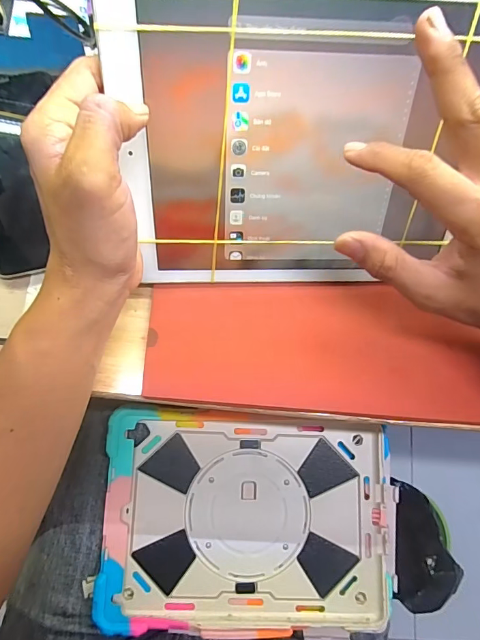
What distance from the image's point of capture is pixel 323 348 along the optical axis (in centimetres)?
28.0

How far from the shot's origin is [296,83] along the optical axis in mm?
221

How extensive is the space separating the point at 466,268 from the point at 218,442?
0.254 metres

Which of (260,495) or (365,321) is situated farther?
(260,495)

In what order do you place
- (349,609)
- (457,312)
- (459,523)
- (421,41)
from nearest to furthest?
(421,41), (457,312), (349,609), (459,523)

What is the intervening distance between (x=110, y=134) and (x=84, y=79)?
0.174ft

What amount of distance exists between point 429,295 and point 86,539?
34.6 cm

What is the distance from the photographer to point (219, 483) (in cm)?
36.2

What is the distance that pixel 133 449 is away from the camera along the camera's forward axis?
355 millimetres

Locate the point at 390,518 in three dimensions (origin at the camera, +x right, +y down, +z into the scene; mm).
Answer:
(148, 196, 384)

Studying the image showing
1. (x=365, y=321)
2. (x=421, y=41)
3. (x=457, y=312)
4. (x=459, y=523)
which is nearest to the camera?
(x=421, y=41)

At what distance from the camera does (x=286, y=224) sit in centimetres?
26.5

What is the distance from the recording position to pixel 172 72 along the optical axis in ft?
0.705

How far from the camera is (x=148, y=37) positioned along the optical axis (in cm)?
20.5

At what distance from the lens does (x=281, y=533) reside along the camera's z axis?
356 millimetres

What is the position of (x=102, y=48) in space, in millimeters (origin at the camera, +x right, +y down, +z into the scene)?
(-70, -137, 204)

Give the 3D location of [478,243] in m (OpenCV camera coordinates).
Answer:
(0.119, -0.038, 0.201)

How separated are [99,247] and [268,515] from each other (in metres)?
0.288

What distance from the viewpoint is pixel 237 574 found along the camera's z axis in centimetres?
34.5

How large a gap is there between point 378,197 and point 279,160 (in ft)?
0.229

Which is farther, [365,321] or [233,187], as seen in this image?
[365,321]

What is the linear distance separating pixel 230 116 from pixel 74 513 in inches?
13.78

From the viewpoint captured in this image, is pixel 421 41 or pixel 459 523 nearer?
pixel 421 41
